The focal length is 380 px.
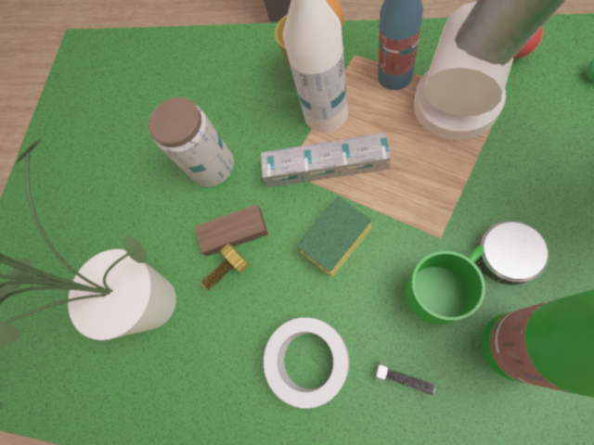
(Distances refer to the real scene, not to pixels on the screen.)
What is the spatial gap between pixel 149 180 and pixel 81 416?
39.1cm

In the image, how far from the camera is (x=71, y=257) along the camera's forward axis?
672mm

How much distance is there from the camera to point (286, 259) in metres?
0.603

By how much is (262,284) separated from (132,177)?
32.2 cm

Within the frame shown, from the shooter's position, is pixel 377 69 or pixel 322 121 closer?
pixel 322 121

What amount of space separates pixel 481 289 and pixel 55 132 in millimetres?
812

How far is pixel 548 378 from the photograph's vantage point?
0.353 m

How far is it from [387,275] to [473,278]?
121 millimetres

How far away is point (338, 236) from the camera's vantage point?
0.558 metres

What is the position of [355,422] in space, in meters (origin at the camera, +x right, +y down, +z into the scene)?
(0.079, 0.268, 0.515)

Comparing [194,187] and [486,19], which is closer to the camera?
[486,19]

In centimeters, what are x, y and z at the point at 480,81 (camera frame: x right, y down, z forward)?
(23.4, -18.0, 49.0)

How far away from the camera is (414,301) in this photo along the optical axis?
0.490 meters

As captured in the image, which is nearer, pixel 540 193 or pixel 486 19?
pixel 486 19

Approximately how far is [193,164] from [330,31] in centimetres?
27.1

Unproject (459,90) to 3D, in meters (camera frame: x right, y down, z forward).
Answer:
(0.220, -0.178, 0.519)

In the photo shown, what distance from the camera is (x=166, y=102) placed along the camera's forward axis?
0.552 meters

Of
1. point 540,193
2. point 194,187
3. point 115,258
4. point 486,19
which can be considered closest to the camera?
point 486,19

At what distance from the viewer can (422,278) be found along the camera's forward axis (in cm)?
55.4

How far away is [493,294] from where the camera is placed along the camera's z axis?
53.5 centimetres

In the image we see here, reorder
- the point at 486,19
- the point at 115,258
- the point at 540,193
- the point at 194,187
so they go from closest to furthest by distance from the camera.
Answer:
1. the point at 486,19
2. the point at 115,258
3. the point at 540,193
4. the point at 194,187

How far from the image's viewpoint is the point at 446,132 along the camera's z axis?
59.6 cm

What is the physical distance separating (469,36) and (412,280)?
307mm
